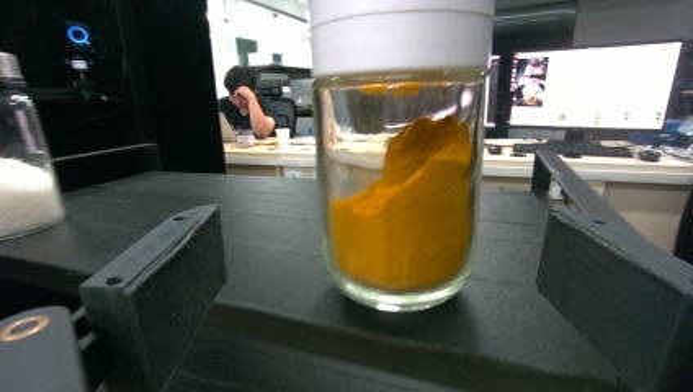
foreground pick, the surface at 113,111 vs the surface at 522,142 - The surface at 113,111.
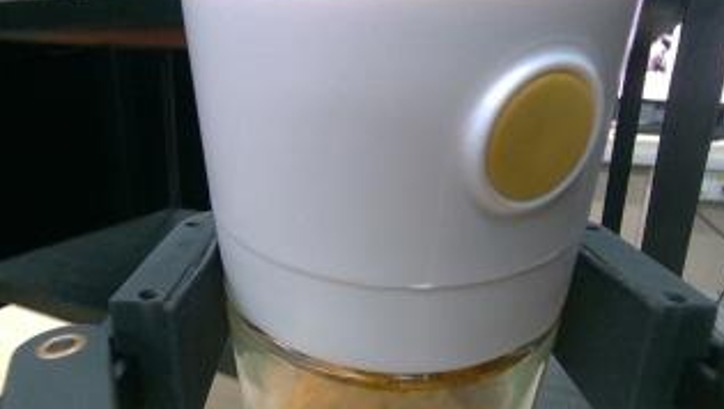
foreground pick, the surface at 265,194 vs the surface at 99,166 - The surface at 265,194.
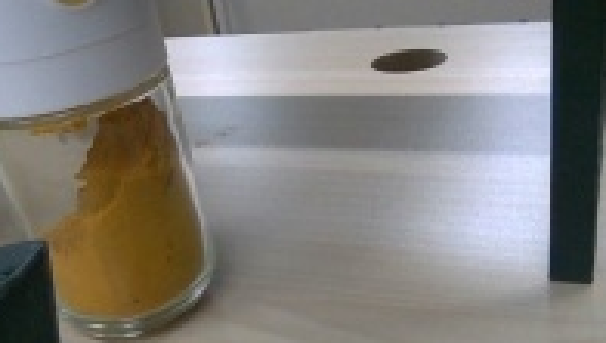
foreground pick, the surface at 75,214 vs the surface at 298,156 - The surface at 75,214.
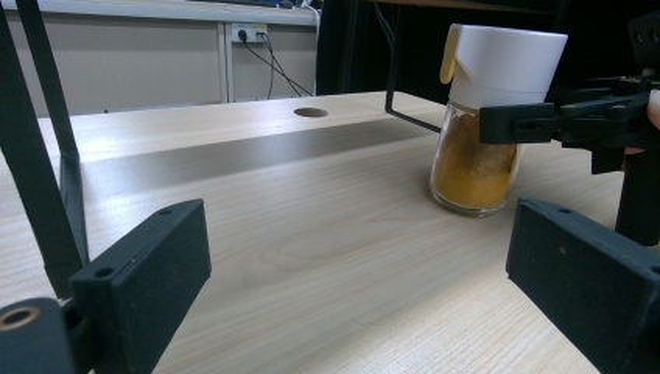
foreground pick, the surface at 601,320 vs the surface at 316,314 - The surface at 601,320.
